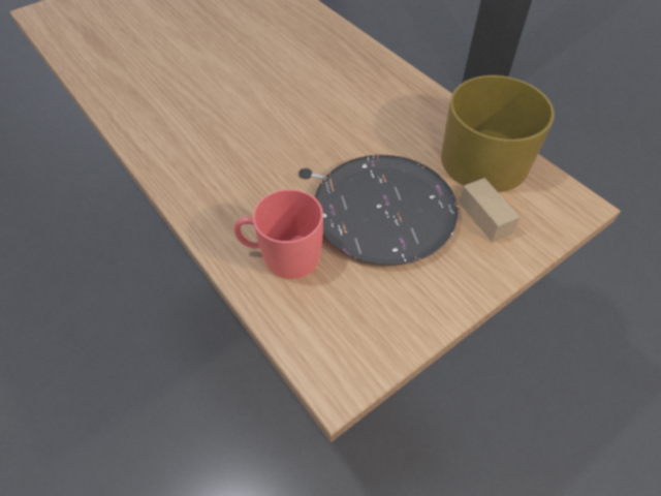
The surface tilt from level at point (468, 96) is 89 degrees.
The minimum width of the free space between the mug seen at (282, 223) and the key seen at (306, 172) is 4.8 inches.
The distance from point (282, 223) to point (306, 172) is 5.7 inches.
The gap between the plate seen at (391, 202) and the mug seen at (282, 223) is 0.5 inches.
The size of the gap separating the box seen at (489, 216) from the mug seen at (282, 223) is 9.7 inches.
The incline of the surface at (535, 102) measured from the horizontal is 89 degrees.
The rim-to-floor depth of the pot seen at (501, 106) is 4.4 inches.
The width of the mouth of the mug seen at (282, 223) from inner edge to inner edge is 3.7 inches.
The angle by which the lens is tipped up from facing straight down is 37 degrees.
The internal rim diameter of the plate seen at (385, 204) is 9.1 inches.
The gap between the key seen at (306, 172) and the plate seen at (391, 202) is 0.6 inches.
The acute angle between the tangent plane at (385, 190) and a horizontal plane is 0 degrees.
